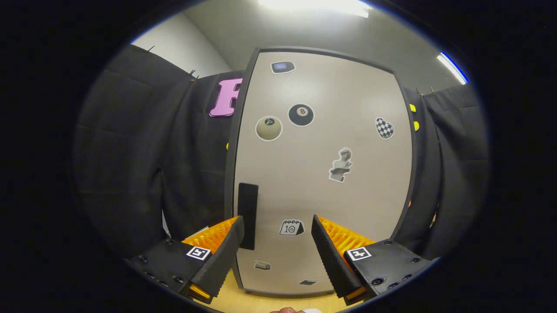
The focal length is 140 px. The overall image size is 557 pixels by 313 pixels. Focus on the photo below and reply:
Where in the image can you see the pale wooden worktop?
(261, 302)

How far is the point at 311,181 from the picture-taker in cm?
22.7

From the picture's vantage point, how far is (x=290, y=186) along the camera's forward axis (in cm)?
23.0

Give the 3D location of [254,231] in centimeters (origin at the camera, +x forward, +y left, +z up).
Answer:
(20.7, 4.5, -13.0)

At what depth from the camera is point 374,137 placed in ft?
0.71

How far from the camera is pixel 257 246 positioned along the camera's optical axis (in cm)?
23.0

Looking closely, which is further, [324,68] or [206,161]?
[206,161]

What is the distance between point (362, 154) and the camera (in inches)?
8.65

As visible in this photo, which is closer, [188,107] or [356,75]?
[356,75]

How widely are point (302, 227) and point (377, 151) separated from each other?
206 mm

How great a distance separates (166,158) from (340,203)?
1024mm

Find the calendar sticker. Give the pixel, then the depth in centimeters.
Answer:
(291,227), 22.8 centimeters

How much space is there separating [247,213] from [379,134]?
28.2 cm

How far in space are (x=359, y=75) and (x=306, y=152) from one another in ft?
0.78

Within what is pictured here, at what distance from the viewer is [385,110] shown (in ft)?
0.70

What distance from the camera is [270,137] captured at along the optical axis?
0.771ft

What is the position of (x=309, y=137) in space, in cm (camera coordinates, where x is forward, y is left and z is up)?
(22.9, -4.5, 4.8)

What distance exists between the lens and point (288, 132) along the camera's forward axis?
0.764 ft
